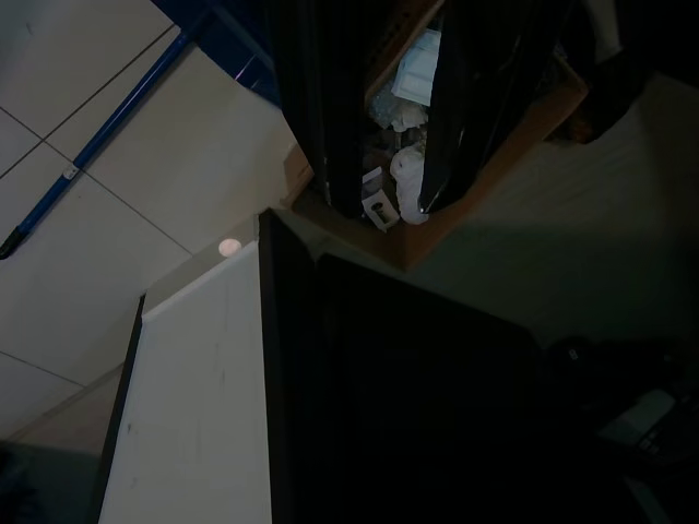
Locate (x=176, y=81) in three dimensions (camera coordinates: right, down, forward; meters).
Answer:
(-0.282, -0.299, 0.690)

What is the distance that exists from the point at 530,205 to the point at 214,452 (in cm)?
81.5

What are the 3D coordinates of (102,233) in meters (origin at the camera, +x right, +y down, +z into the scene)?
(-0.484, -0.068, 0.834)

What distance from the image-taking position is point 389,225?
0.862m

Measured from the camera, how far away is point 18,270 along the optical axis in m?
0.845

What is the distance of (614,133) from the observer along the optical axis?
2.982 ft

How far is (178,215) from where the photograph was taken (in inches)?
33.33

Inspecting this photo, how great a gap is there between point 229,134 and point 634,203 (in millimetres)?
938

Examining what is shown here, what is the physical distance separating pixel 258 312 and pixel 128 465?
0.996ft

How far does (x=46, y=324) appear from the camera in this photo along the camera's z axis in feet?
3.078

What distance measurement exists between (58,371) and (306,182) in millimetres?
822

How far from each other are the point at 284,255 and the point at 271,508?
1.481ft

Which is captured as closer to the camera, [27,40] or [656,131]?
[27,40]

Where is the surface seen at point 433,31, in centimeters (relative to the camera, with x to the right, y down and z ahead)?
(11.4, -33.8, 61.7)

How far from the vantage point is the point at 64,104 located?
0.681m

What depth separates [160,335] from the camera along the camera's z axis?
0.821 metres

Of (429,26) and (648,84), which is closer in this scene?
(429,26)

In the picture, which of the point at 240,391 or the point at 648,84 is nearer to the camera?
the point at 240,391

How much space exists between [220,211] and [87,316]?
39.6 centimetres

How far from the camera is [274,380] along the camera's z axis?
0.579 metres

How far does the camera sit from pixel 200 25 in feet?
2.037
